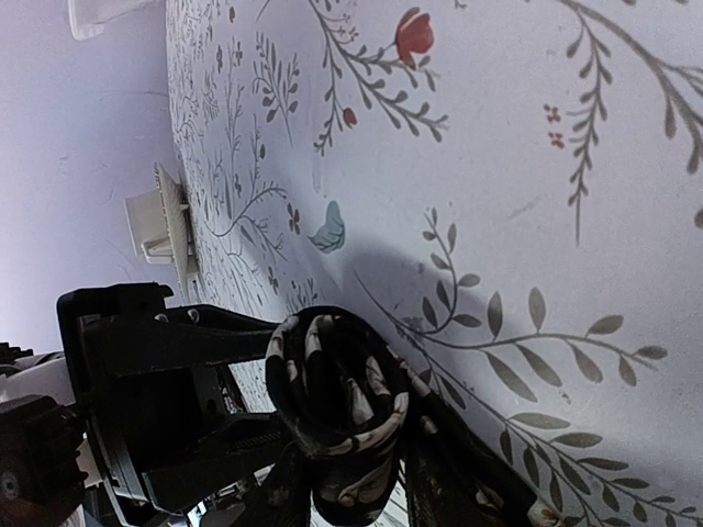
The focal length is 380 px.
| the point at (342, 232) observed depth (mm) | 109 |
| Euclidean the small roll at (335, 396)–the point at (122, 370) (mm) | 76 |
| the point at (126, 505) depth from viewpoint (mm) | 112 |
| farther object (the small roll at (335, 396) | the point at (298, 305)) | point at (298, 305) |
